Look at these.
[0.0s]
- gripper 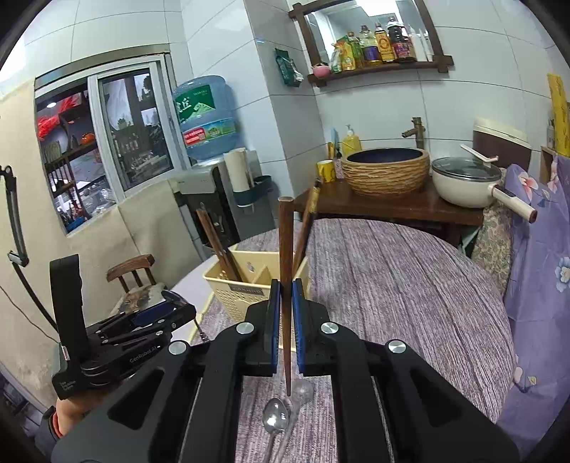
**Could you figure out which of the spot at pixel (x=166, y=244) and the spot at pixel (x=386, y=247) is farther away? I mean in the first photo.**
That would be the spot at pixel (x=166, y=244).

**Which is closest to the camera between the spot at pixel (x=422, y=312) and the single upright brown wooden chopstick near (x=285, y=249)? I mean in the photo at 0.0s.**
The single upright brown wooden chopstick near (x=285, y=249) is in front.

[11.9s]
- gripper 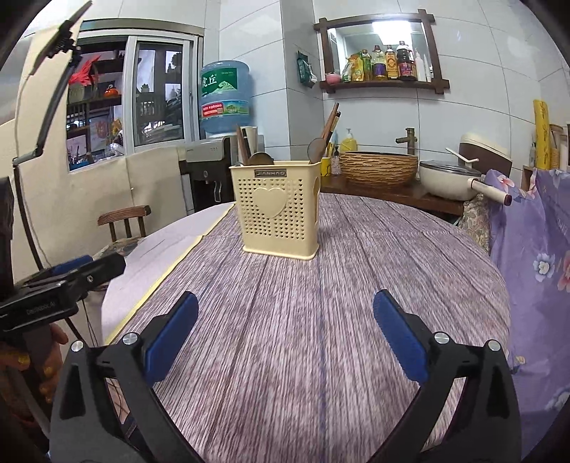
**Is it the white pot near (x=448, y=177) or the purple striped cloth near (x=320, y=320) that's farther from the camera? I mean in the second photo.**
The more distant is the white pot.

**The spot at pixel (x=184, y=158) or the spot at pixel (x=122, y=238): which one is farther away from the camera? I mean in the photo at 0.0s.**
It would be the spot at pixel (x=184, y=158).

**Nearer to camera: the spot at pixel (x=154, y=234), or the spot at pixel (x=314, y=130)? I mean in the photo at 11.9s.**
The spot at pixel (x=154, y=234).

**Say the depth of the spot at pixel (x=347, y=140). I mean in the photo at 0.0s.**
Looks like 40.9 inches.

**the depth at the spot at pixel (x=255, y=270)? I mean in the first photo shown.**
Around 13.5 inches.

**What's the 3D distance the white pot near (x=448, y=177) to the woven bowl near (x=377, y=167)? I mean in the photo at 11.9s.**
11.5 inches or so.

